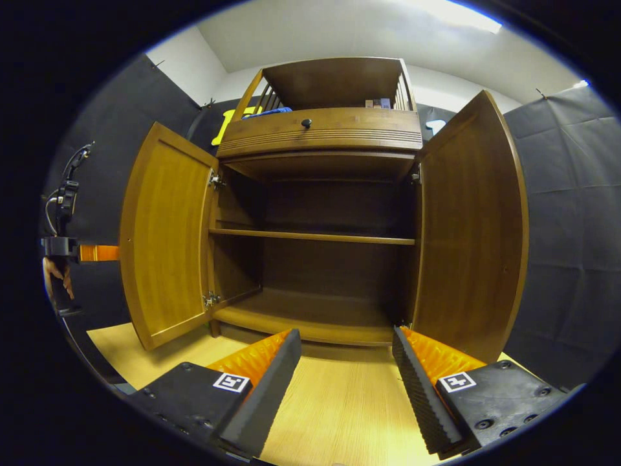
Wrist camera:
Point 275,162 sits 557 mm from the camera.
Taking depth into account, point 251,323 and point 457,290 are 496 mm apart.
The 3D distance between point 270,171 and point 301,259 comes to 422 mm.
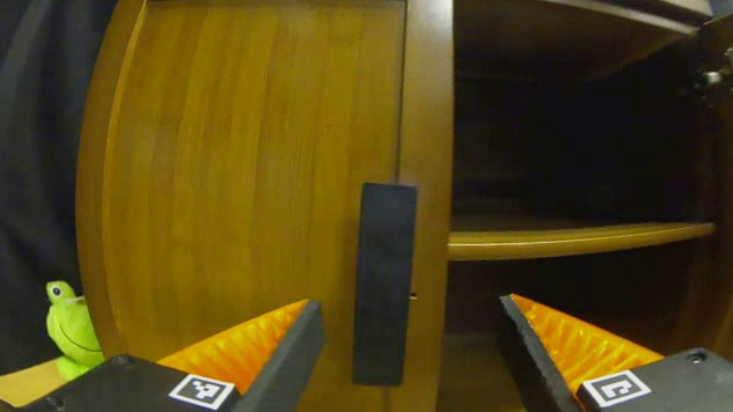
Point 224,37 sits 229 mm from the camera.
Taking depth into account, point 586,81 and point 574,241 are 365 mm apart.
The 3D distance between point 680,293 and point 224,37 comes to 497 mm.
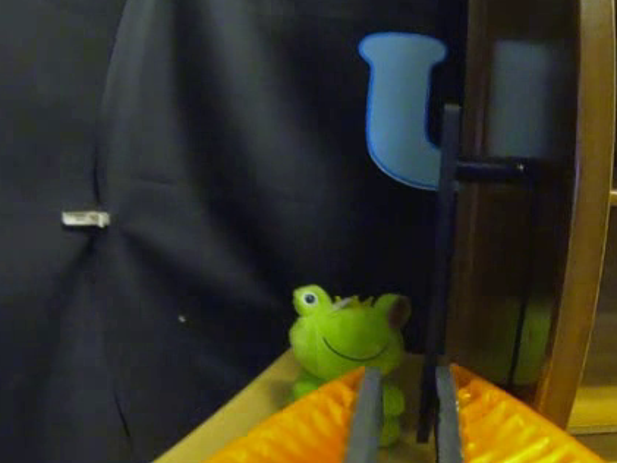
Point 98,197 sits 870 mm from the camera.
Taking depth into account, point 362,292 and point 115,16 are 797 mm apart.
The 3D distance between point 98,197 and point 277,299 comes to 426 mm.
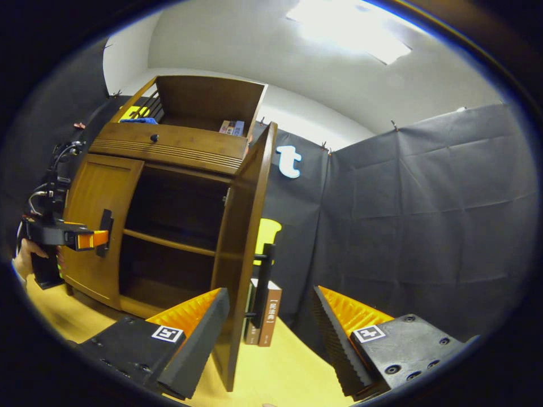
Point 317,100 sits 1941 mm from the camera.
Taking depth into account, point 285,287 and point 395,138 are 1262 mm apart.
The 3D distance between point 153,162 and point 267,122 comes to 1264 mm.
